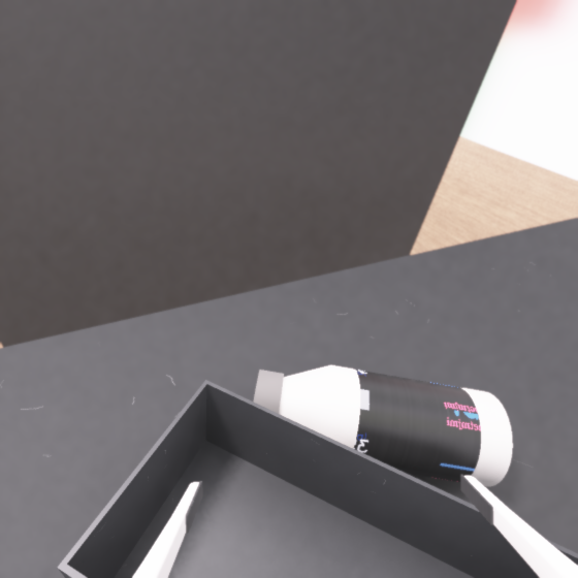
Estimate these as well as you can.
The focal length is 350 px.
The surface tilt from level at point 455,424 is 27°.
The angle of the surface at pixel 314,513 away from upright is 90°.
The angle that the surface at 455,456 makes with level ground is 62°.
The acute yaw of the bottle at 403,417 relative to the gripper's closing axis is 6°.
